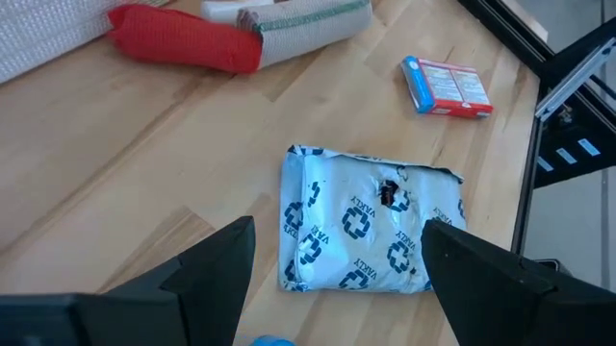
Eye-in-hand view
Question: I'd like the distance from the camera to the point at (277, 84). A rough figure will do.
Answer: approximately 34 cm

Question: How far is the point at (298, 123) away from the point at (130, 165)? A rough figure will do.
Answer: approximately 16 cm

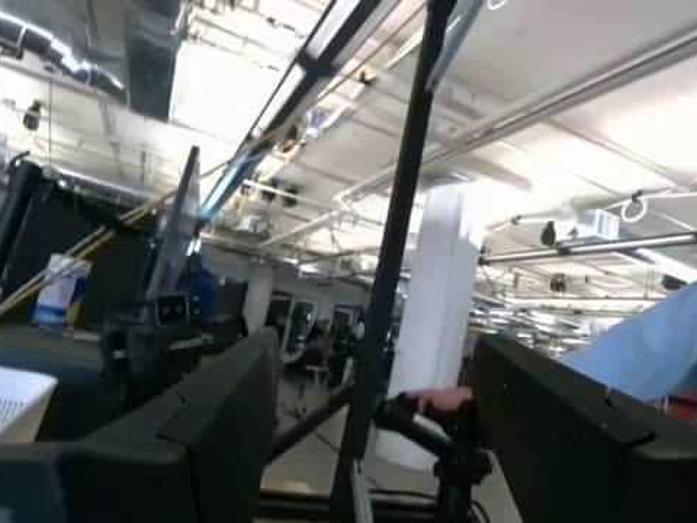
Question: I'd like the distance from the camera to the point at (321, 201). A rough figure will do.
Answer: approximately 574 cm

Question: How far is the point at (84, 422) away from the point at (321, 201)? A rough figure will do.
Answer: approximately 492 cm

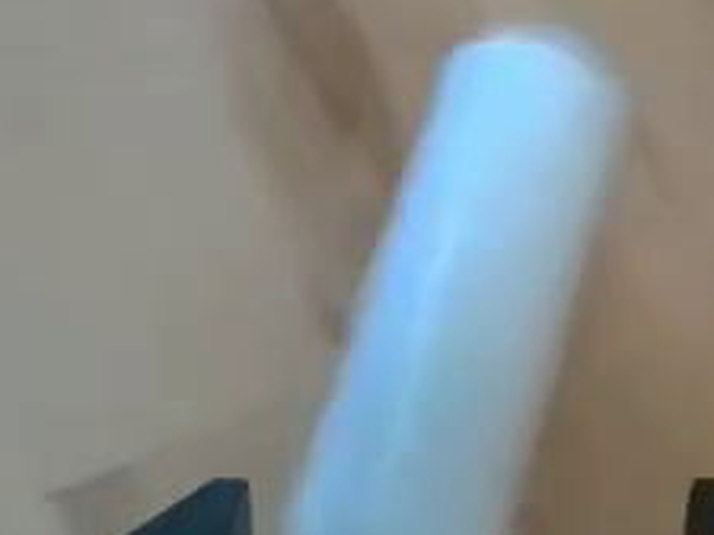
Question: I'd like the distance from the camera to the point at (377, 520). A rough figure will do.
Answer: approximately 12 cm

Question: How far is the point at (377, 520) away from the point at (109, 320)? A rough figure will do.
Answer: approximately 5 cm

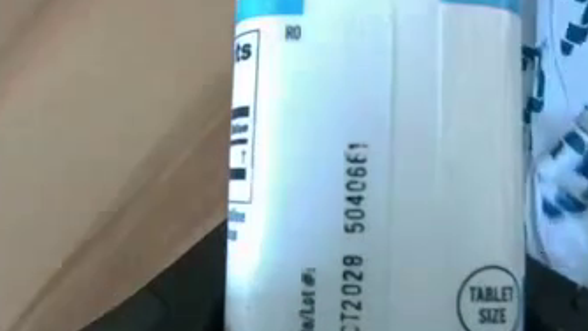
Question: I'd like the distance from the camera to the point at (360, 203). A rough figure will do.
Answer: approximately 7 cm

Question: How far is the point at (113, 117) away from the point at (178, 194)? A rough figure will do.
Answer: approximately 3 cm

